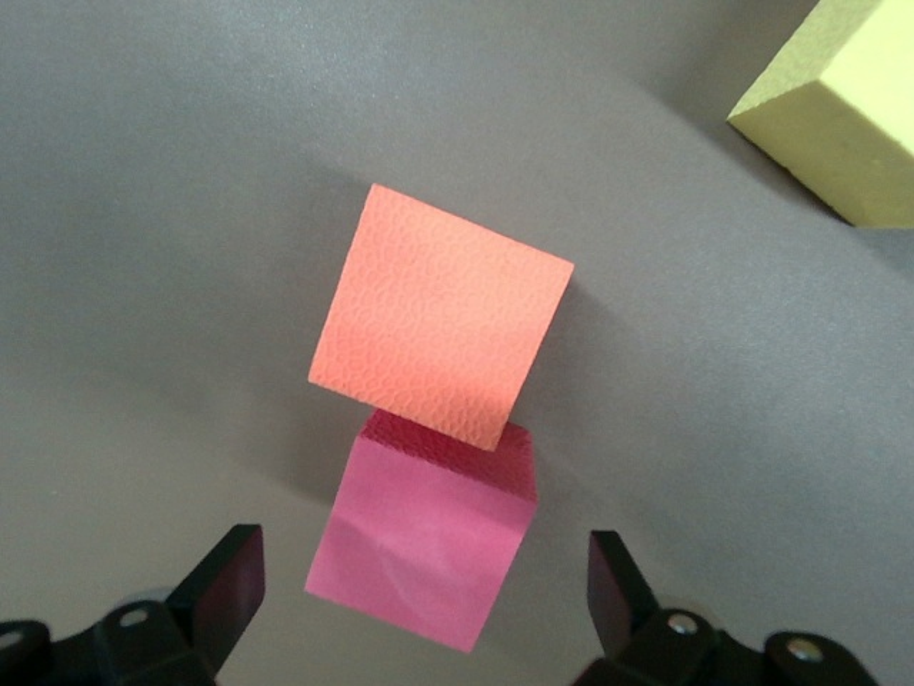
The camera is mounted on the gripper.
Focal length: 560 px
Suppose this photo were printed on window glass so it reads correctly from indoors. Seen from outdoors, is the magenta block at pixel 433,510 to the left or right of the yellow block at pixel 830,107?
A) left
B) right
B

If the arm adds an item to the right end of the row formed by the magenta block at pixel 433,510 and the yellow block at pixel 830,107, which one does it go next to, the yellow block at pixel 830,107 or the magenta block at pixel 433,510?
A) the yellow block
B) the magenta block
A

